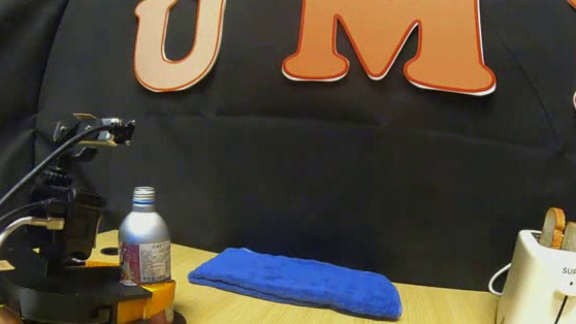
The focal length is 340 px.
Find out if the spot at (x=566, y=303) is farther than 50 centimetres from the camera

No.

Does the spot at (x=521, y=63) sit beyond the 30 centimetres mark from the camera?

Yes.

How much is the distance from the spot at (x=51, y=43) to the spot at (x=521, y=63)? Roughly is fine.

I'd say 127 centimetres.

I want to know how far the spot at (x=103, y=103) is from the camera. Roughly is fine.

Roughly 75 centimetres from the viewpoint.

